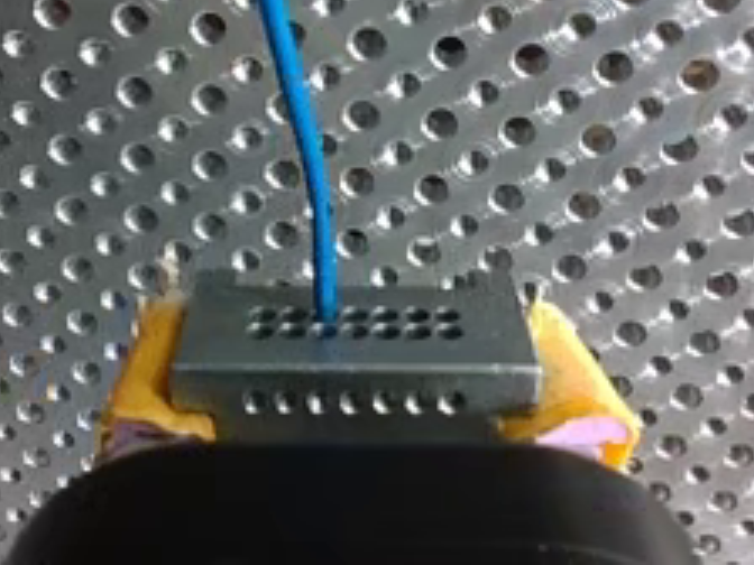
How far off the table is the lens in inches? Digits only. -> 9.2
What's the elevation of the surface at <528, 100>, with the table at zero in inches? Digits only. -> 0.0
